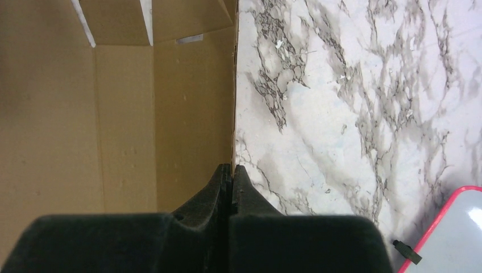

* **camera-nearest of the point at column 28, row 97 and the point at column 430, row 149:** the point at column 28, row 97
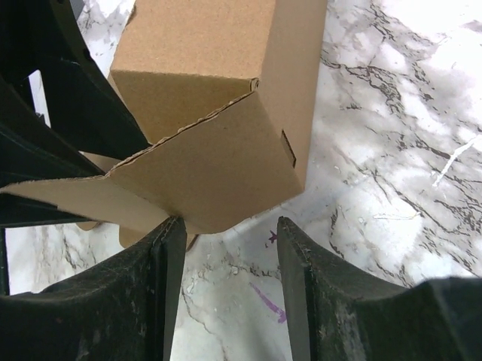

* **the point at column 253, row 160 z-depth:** 12 cm
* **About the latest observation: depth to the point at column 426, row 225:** 15 cm
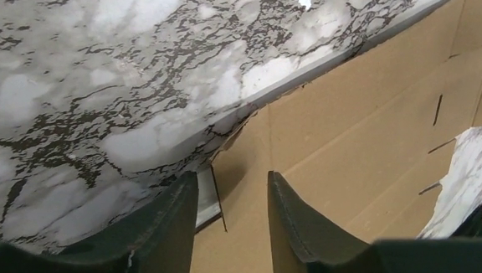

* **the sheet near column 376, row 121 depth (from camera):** 23 cm
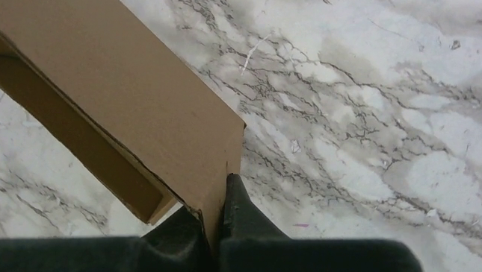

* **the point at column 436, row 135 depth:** 26 cm
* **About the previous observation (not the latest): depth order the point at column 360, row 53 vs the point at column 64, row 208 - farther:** the point at column 360, row 53
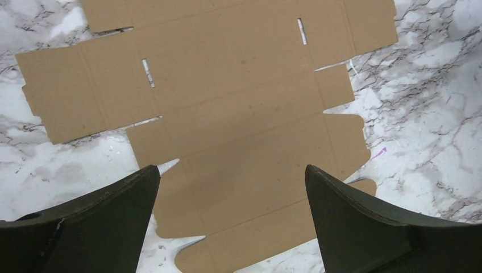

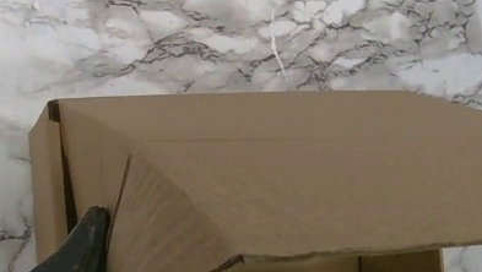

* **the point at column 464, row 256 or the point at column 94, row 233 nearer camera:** the point at column 94, row 233
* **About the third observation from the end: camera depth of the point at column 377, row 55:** 25 cm
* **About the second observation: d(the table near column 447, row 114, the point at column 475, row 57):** 3 cm
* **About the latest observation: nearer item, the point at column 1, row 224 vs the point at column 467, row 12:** the point at column 1, row 224
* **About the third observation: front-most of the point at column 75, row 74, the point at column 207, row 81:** the point at column 75, row 74
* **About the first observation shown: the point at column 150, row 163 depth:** 23 cm
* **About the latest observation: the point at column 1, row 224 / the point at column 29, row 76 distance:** 7 cm
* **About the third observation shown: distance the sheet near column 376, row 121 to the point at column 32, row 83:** 19 cm
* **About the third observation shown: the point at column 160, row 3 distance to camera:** 11 cm
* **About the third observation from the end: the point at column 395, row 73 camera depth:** 25 cm
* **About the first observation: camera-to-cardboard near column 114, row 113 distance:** 22 cm
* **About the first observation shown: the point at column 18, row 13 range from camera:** 18 cm
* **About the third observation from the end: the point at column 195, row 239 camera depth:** 8 cm
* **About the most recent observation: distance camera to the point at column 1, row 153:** 22 cm
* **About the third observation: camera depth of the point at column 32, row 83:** 10 cm
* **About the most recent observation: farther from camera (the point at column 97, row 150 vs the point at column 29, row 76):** the point at column 29, row 76
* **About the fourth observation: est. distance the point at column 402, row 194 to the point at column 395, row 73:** 10 cm
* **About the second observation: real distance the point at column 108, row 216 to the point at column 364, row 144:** 13 cm
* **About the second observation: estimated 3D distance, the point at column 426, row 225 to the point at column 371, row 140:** 5 cm
